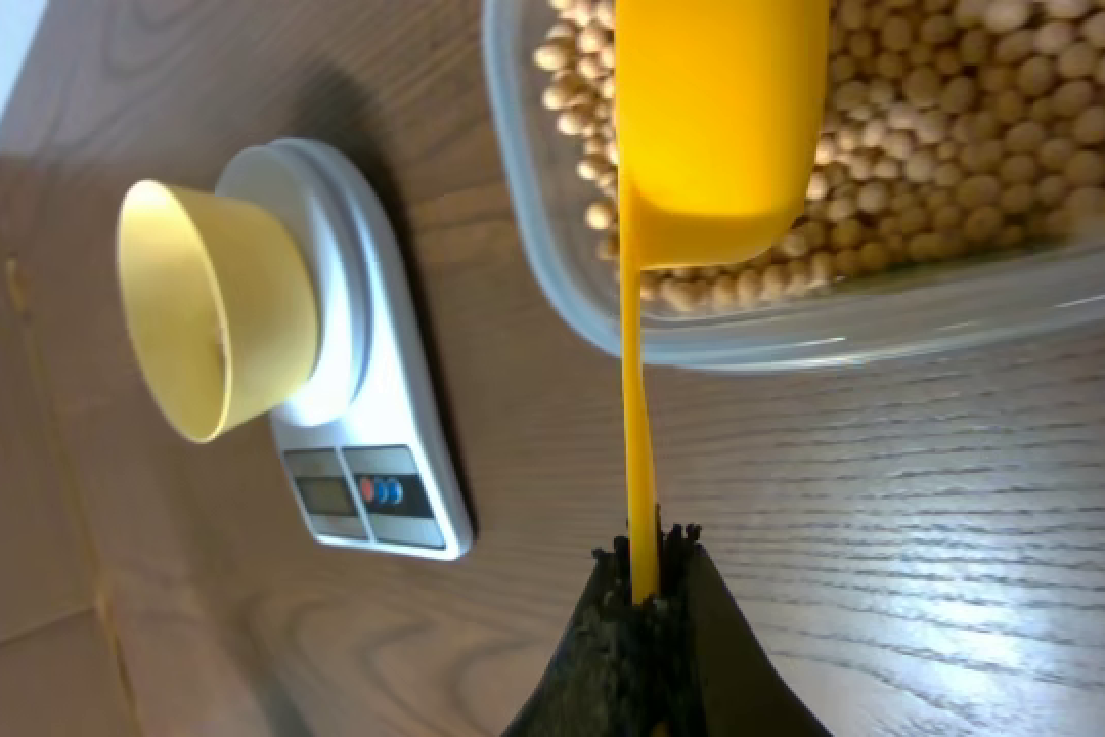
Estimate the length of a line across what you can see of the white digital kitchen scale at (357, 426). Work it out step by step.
Physical span ≈ 21.3 cm
Edges: (285, 140), (390, 551)
Apparent span = √((390 − 285)² + (551 − 140)²) = 424 px
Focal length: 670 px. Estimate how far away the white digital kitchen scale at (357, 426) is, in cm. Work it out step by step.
Distance = focal length × physical span / apparent span = 670 × 21.3 / 424 = 33.7 cm
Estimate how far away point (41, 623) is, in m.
0.84
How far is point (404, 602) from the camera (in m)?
0.39
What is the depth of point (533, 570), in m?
0.31
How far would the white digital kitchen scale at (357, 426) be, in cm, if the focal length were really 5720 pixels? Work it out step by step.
Distance = focal length × physical span / apparent span = 5720 × 21.3 / 424 = 287.3 cm
